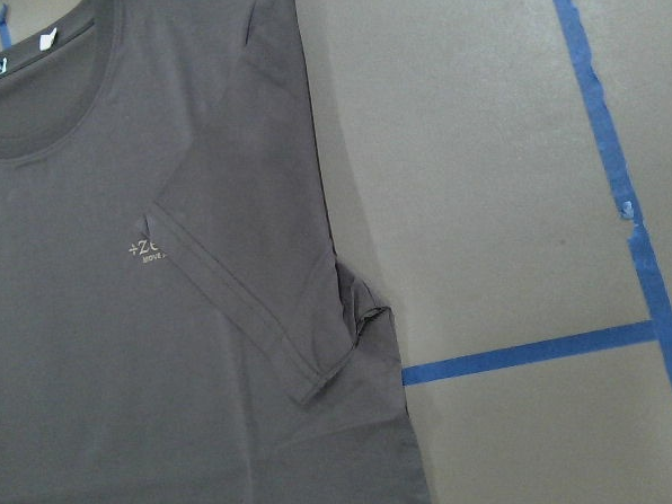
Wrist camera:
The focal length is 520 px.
Operator: Depth reading at pixel (511, 143) in centimetres? Answer in a sentence.
Robot: Pixel (511, 143) sits about 28.2 cm away.
Operator: What distance separates pixel (637, 271) from the camera in centimetres? Answer in a sentence.
Robot: Pixel (637, 271) sits about 25.7 cm away.
Operator: How far is it from pixel (511, 143) over to pixel (471, 200) in centimetres? Answer in a sentence.
Robot: It's about 3.7 cm.
Operator: Length of the straight line joining pixel (381, 462) and pixel (255, 36) in centimetres? Tell me briefly.
Robot: Straight line: 27.6 cm.
Operator: Measure how far pixel (297, 270) and pixel (558, 288) are from each other. Measure in centimetres. Tell me briefly.
Robot: About 14.8 cm.
